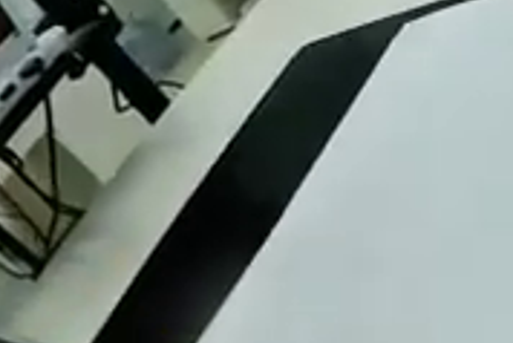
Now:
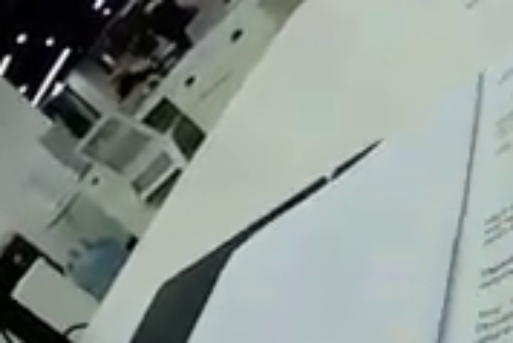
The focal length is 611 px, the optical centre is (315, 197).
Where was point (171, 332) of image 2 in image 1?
[327, 87]
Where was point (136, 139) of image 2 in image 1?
out of view
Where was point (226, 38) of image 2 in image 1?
out of view
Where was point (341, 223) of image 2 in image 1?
out of view
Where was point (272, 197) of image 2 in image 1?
out of view
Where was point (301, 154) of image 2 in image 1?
out of view
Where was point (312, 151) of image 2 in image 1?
out of view
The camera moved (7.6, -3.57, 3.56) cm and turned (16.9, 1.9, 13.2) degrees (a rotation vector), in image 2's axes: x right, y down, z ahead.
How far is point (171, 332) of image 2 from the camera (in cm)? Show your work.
In image 1: (327, 87)
Lens distortion: too large to triangulate
Estimated depth ≈ 34.5 cm
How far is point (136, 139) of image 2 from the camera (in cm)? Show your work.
In image 1: out of view, so can't triangulate
Estimated depth ≈ 316.0 cm
